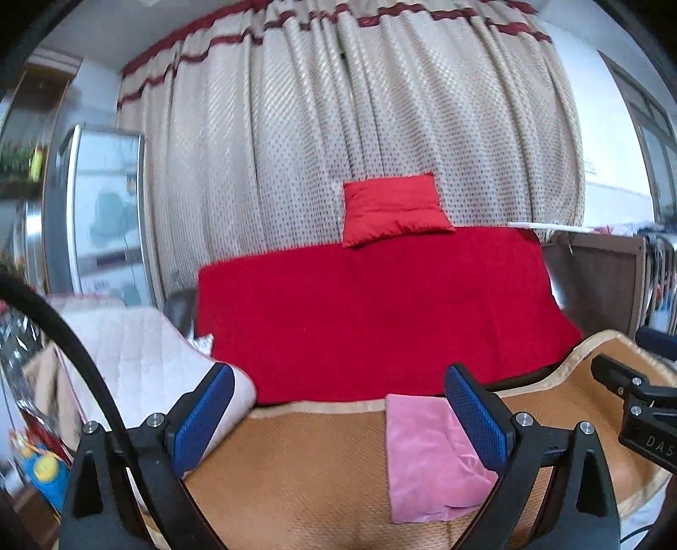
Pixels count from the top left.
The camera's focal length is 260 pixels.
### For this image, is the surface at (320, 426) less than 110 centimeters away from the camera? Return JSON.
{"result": true}

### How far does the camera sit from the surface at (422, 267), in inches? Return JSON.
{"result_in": 33.2}

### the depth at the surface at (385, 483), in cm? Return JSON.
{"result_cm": 40.3}

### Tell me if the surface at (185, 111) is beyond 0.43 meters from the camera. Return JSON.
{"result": true}

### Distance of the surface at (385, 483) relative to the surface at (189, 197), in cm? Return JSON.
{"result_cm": 144.6}

